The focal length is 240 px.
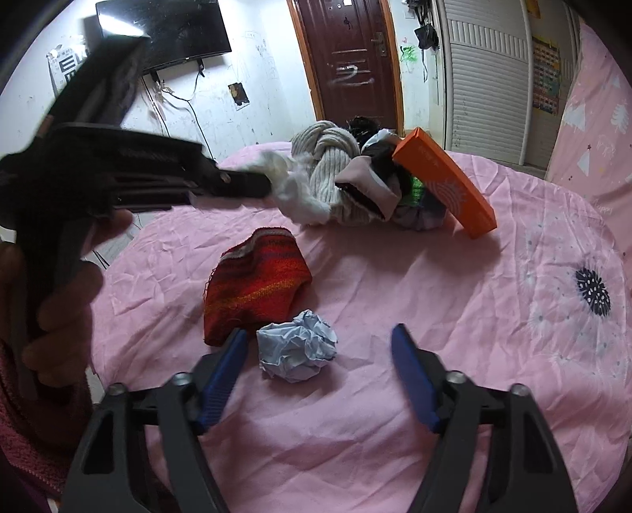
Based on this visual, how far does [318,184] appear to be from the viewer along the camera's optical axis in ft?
0.582

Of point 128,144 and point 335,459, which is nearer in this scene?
point 128,144

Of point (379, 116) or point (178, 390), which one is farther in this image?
point (379, 116)

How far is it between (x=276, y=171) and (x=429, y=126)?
2524mm

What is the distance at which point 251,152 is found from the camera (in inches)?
13.68

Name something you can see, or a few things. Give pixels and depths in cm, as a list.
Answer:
- red knitted cloth [257, 284]: 13.6 cm
- tilted orange box [446, 186]: 13.9 cm
- blue paper ball [296, 345]: 10.7 cm

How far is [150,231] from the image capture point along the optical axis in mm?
261

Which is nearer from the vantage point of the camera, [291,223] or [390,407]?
[390,407]

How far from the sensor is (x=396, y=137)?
0.161 meters

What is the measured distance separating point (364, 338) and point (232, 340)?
0.227 ft

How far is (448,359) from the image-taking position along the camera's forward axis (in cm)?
10.7

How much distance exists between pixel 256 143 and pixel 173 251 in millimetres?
1832

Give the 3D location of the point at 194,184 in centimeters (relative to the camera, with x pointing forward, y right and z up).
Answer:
(10.6, -6.2, 4.3)

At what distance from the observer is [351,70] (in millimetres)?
1722

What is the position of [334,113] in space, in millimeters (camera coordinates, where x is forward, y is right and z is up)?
(2139, 182, 1626)

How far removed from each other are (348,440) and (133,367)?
160 mm

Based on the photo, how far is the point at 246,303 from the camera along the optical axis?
0.127m

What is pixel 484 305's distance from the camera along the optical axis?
123 mm
